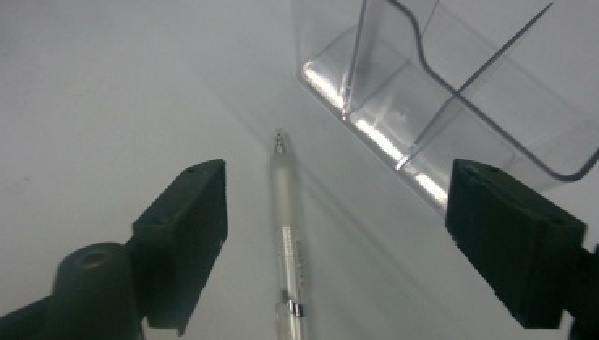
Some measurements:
Ranking the point at column 517, row 2 and the point at column 504, row 261 by distance from the camera, which comes out farther? -> the point at column 517, row 2
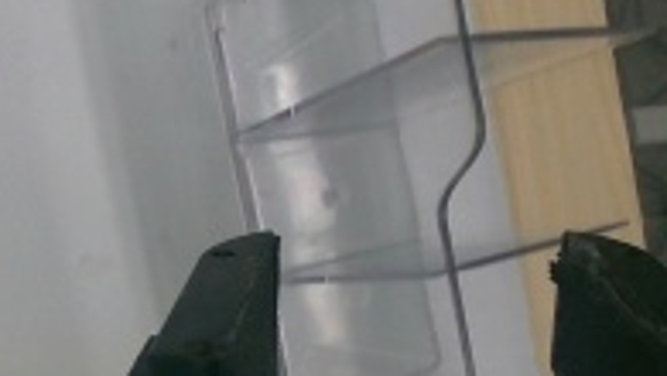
Ranking the point at column 179, row 83 and the point at column 384, row 302 by distance from the camera, which comes out farther? -> the point at column 179, row 83
